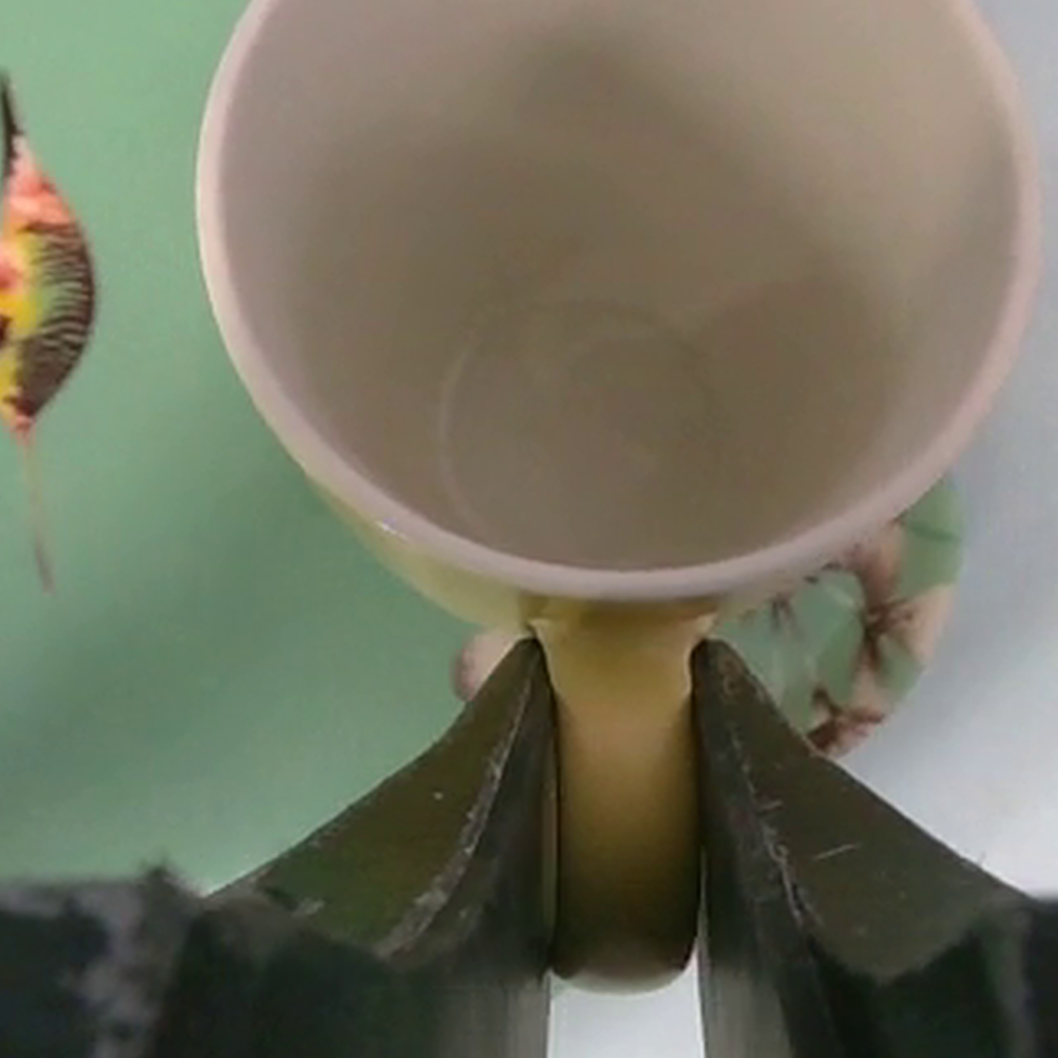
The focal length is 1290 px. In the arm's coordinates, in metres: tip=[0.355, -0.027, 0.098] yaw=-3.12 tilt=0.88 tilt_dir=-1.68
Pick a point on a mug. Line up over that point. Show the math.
Mug: at (623, 207)
Spot straight below the gripper: (623, 670)
Offset right in the image ≈ 0.003 m
Offset up in the image ≈ 0.058 m
Image right, in the arm's axes = (cos(yaw), sin(yaw)) = (cos(-3.12), sin(-3.12)) = (-1.000, -0.022)
Image up, in the arm's axes = (-sin(yaw), cos(yaw)) = (0.022, -1.000)
Move = offset right × image right + offset up × image up = 0.003 × (-1.000, -0.022) + 0.058 × (0.022, -1.000) = (-0.002, -0.058) m
New position = tip + move = (0.355, -0.027) + (-0.002, -0.058) = (0.353, -0.085) m
Distance to move = √((-0.002)² + (-0.058)²) = 0.058 m
Lined up before the move (within 0.02 m)? 0.058 ≥ 0.02, so no
